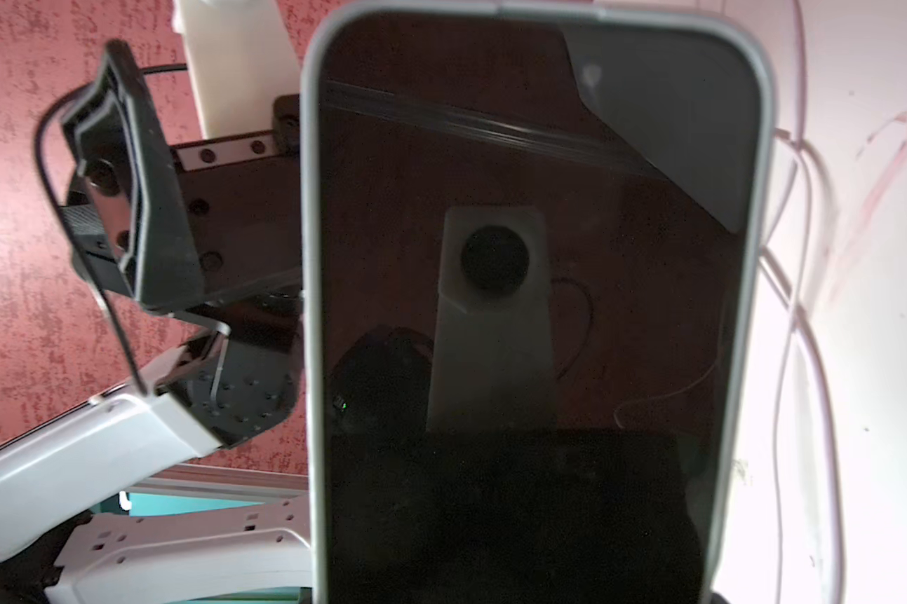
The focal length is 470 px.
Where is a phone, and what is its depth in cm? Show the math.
Position in the image: (537, 145)
Edge pixels: (307, 389), (738, 389)
Apparent size = 738 - 307 = 431 px
Real size: about 7.4 cm
Distance = focal length * real size / apparent size = 470 * 7.4 / 431 = 8.1 cm
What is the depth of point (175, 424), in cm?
28.1
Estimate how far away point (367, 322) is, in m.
0.08
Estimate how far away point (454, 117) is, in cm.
7.5
